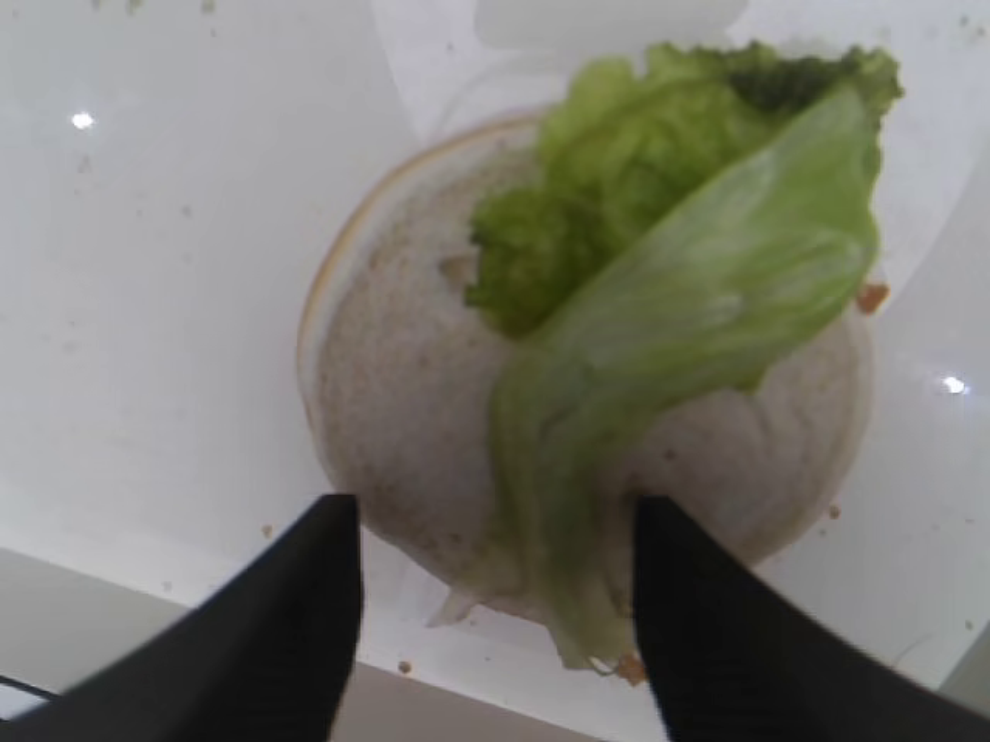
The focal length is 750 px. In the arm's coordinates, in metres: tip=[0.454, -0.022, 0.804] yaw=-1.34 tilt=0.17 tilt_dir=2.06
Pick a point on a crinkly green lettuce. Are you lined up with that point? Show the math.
Crinkly green lettuce: pixel (681, 279)
Where the gripper would land: (507, 519)
Offset right in the picture ≈ 0.023 m
Offset up in the picture ≈ 0.047 m
Picture right, in the arm's axes = (cos(yaw), sin(yaw)) = (cos(-1.34), sin(-1.34)) = (0.229, -0.973)
Picture up, in the arm's axes = (-sin(yaw), cos(yaw)) = (0.973, 0.229)
Move = offset right × picture right + offset up × picture up = 0.023 × (0.229, -0.973) + 0.047 × (0.973, 0.229) = (0.051, -0.012) m
Goal = tip + move = (0.454, -0.022) + (0.051, -0.012) = (0.505, -0.034) m
Distance to move = √(0.051² + (-0.012)²) = 0.052 m
Lined up (within 0.02 m)? 0.052 ≥ 0.02, so no
